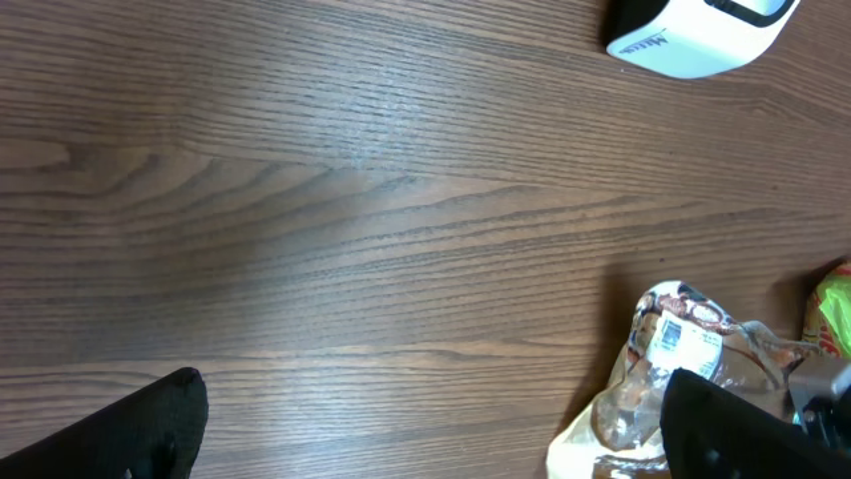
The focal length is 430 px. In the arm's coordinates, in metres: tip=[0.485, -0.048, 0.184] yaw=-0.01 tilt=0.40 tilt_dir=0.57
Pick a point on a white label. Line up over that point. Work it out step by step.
White label: pixel (686, 346)
Spot straight below the gripper: (324, 224)
Error right in the picture ≈ 0.236 m
Error up in the picture ≈ -0.086 m
Picture right, in the arm's axes = (cos(yaw), sin(yaw)) = (cos(-0.01), sin(-0.01)) = (1.000, -0.010)
Picture up, in the arm's axes = (-sin(yaw), cos(yaw)) = (0.010, 1.000)
Move = error right × picture right + error up × picture up = 0.236 × (1.000, -0.010) + (-0.086) × (0.010, 1.000) = (0.235, -0.088) m
New position = tip + move = (0.485, -0.048) + (0.235, -0.088) = (0.720, -0.136) m
Distance to move = √(0.235² + (-0.088)²) = 0.251 m
Lined up before moving (within 0.02 m)? 0.251 ≥ 0.02, so no
